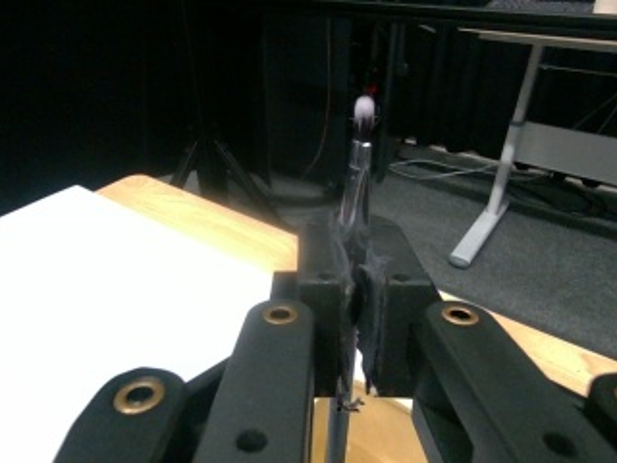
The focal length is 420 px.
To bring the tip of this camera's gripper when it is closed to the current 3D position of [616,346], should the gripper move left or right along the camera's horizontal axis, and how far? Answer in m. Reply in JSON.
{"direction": "right", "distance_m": 0.820}

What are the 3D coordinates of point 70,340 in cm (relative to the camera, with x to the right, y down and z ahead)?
(-20.5, 9.4, 35.7)

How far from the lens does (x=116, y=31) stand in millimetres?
1239

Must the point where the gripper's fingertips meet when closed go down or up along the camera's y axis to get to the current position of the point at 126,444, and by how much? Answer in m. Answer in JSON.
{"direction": "down", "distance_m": 0.018}

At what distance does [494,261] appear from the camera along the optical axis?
142.8cm

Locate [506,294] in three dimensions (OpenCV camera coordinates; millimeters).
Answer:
(609, 193, 1294)

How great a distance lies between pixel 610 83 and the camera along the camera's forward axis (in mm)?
1487

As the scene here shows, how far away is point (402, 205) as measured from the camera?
1.734 meters

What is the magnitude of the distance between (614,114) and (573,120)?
4.94 inches

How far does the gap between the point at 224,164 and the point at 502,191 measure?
1054mm

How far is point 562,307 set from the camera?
1.248 m

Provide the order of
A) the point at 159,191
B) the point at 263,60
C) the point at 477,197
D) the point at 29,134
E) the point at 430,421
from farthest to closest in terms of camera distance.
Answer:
the point at 477,197 > the point at 263,60 > the point at 29,134 > the point at 159,191 > the point at 430,421

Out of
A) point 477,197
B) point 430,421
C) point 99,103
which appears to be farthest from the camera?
point 477,197

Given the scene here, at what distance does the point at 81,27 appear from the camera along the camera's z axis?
1.142 m

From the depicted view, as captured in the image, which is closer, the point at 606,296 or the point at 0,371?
the point at 0,371

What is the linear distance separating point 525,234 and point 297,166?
0.892 metres

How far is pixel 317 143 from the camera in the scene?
1.595 meters

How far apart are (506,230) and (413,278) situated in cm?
166.3

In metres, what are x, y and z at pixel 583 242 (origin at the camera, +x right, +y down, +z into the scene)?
(0.989, 0.038, 1.510)

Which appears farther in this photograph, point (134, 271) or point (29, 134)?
point (29, 134)

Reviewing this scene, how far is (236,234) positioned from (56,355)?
236 millimetres

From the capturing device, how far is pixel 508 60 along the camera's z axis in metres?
1.783

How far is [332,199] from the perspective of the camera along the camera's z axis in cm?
173.2

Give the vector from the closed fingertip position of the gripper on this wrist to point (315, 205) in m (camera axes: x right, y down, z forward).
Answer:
(0.020, -0.112, 1.591)

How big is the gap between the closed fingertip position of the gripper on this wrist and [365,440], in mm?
150

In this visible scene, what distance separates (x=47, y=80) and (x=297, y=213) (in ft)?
3.014

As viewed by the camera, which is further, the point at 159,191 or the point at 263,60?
the point at 263,60
